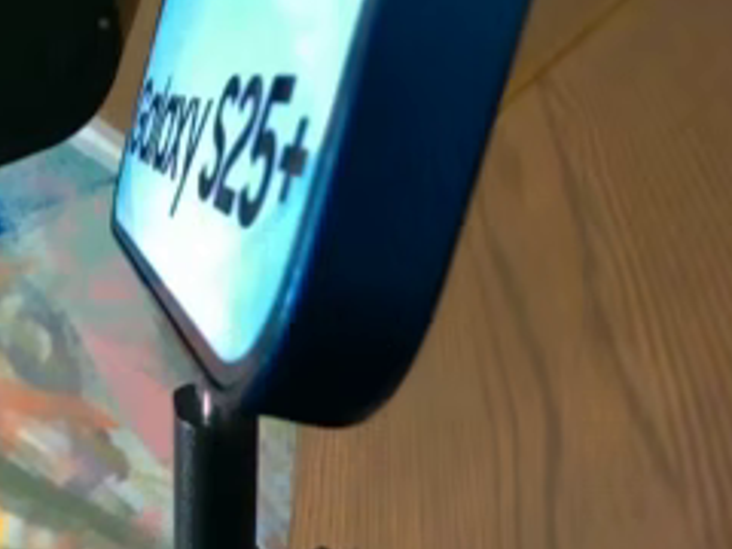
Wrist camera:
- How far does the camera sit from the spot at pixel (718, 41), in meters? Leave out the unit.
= 0.64
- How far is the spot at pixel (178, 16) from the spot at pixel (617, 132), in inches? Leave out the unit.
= 24
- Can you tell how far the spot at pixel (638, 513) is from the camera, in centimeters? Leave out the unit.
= 46
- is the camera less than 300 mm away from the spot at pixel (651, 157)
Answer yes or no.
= no
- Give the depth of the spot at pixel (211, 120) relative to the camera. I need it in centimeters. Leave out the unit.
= 7
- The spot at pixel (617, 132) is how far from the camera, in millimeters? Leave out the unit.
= 669
